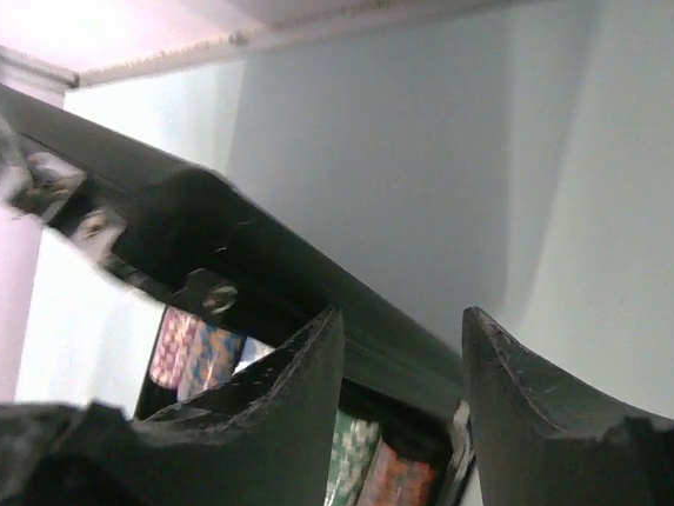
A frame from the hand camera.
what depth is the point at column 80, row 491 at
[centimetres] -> 3.8 centimetres
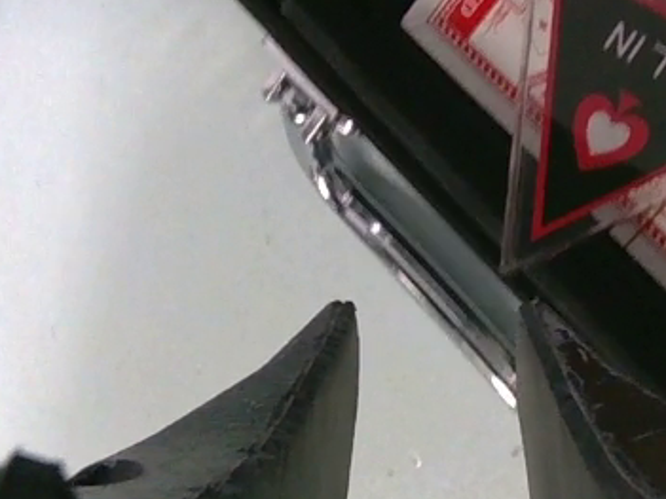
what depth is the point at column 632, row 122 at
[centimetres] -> 14.4 centimetres
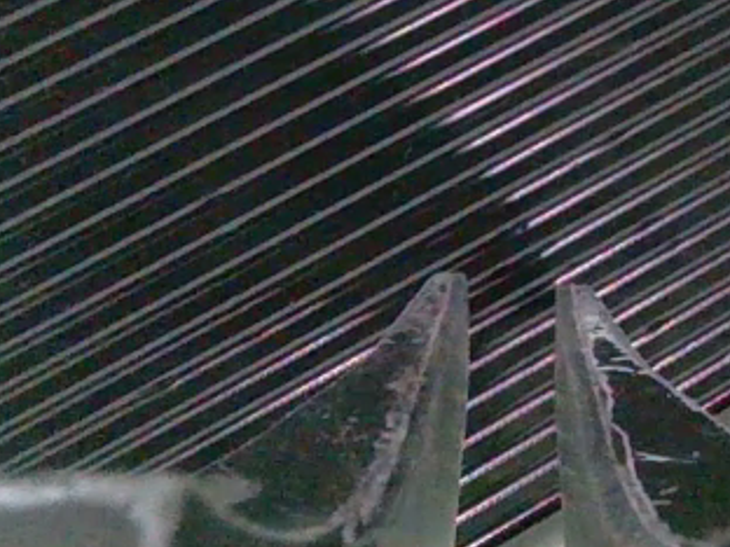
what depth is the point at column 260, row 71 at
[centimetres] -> 17.4 centimetres
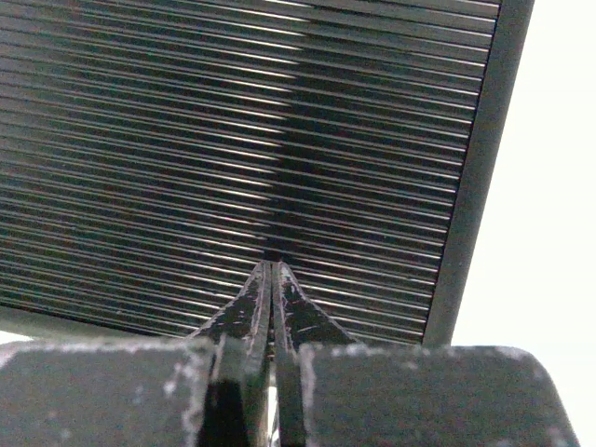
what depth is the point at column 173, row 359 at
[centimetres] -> 3.3 centimetres
